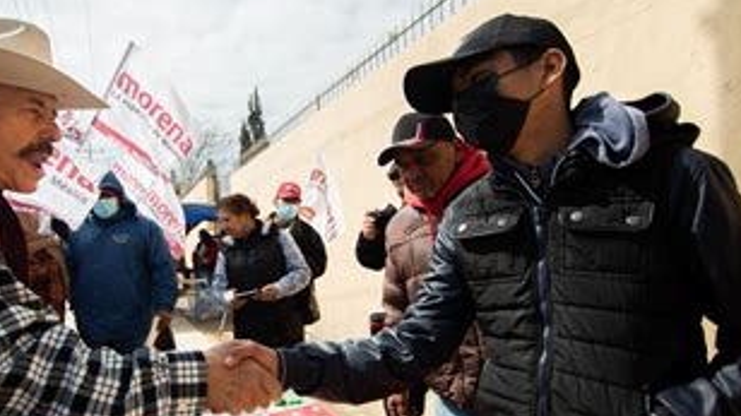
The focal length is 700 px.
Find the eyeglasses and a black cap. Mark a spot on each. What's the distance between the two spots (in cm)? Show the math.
Eyeglasses: at (496, 75), depth ≈ 101.6 cm
Black cap: at (482, 44), depth ≈ 100.5 cm
Offset in the image plane ≈ 4.9 cm
Depth offset = 101.6 - 100.5 = 1.1 cm
Distance = √(offset in the image plane² + depth offset²) = √(4.9² + 1.1²) = 5.0 cm
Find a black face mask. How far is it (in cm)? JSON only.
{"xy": [489, 114], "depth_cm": 102.0}
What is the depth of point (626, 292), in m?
0.859
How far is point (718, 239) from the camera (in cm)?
80.6
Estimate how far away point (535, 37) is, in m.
0.983
